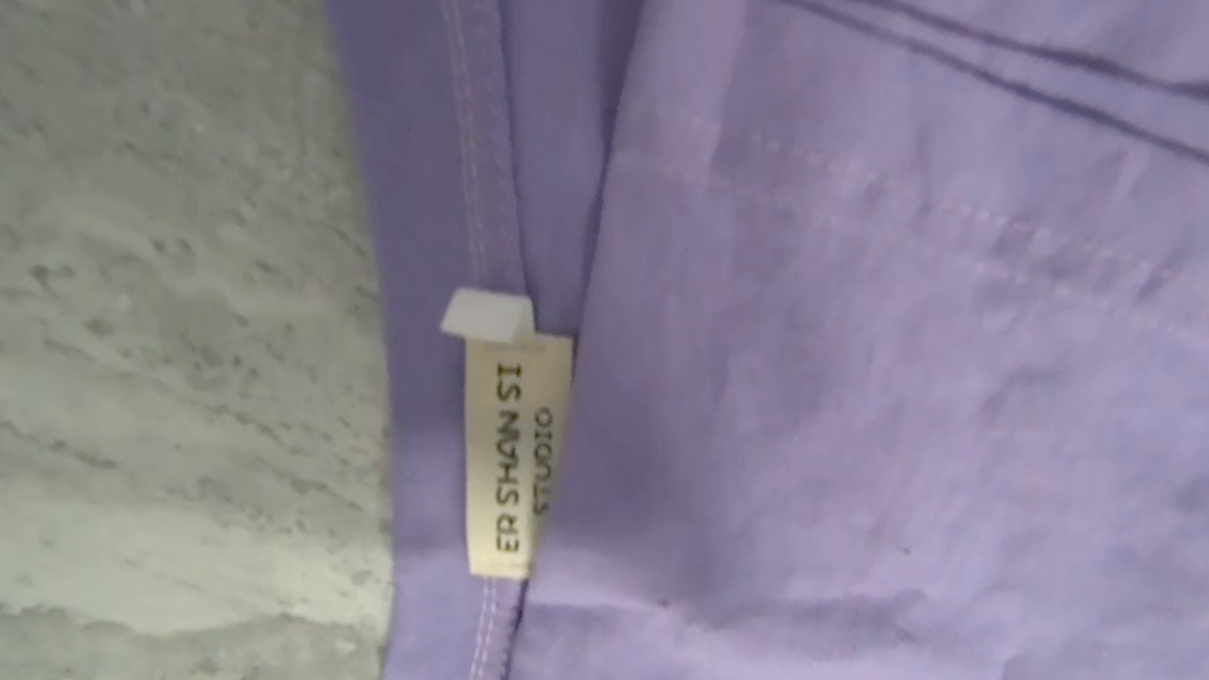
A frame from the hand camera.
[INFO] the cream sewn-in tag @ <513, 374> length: 39 millimeters
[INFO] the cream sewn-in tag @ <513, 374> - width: 15 millimeters
